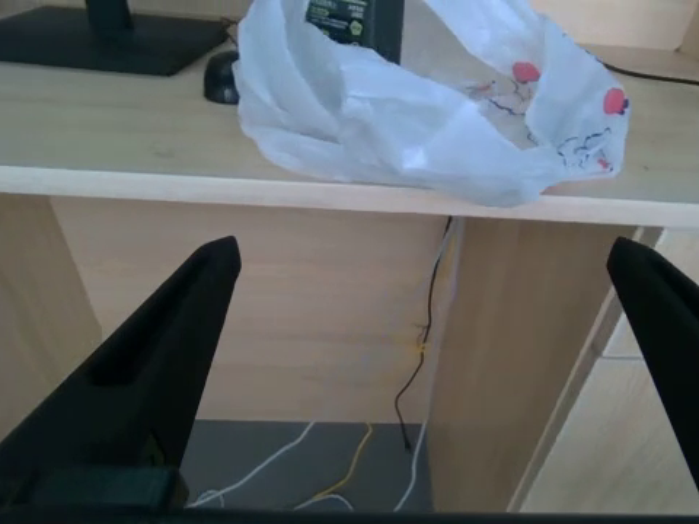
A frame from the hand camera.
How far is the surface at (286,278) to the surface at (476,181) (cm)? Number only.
74.9
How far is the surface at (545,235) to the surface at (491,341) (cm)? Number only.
22.0
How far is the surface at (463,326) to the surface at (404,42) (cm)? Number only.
48.5
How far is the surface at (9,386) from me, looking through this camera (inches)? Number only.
32.4
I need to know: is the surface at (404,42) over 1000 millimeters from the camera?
No
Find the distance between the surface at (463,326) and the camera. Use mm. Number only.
798
